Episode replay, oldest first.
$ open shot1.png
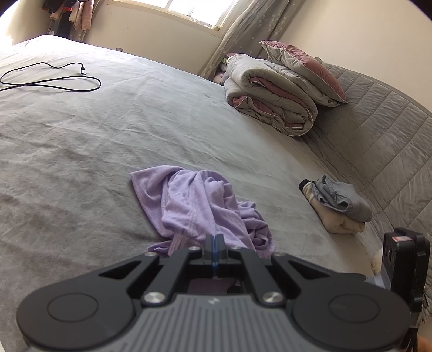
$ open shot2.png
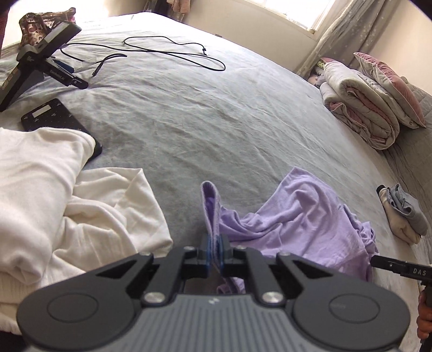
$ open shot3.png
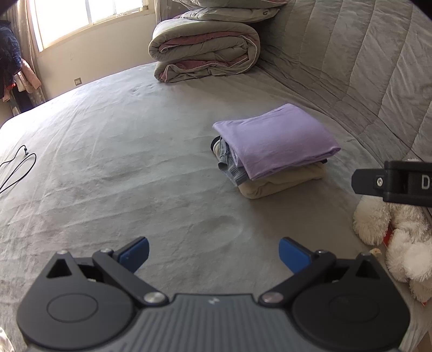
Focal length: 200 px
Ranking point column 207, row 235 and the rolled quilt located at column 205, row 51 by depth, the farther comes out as the rolled quilt located at column 205, row 51.
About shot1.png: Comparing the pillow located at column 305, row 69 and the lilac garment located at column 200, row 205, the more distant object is the pillow.
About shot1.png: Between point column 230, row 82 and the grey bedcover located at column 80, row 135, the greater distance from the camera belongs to point column 230, row 82.
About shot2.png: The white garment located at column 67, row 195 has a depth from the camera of 13.9 centimetres.
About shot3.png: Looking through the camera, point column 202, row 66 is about 77.8 centimetres away.
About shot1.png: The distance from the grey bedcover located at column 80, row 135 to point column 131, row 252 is 23.8 centimetres.
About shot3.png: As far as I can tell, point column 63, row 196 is 41.3 centimetres from the camera.
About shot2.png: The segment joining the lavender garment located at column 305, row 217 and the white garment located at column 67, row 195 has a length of 28.3 centimetres.
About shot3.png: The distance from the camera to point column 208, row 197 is 38.9 centimetres.
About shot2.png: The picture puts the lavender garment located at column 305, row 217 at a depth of 26.2 centimetres.
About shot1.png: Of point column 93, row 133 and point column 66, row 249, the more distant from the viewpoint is point column 93, row 133.
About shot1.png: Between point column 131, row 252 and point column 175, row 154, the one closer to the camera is point column 131, row 252.
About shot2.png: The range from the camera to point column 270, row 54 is 192.8 centimetres.
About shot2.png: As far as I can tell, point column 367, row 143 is 87.6 centimetres from the camera.
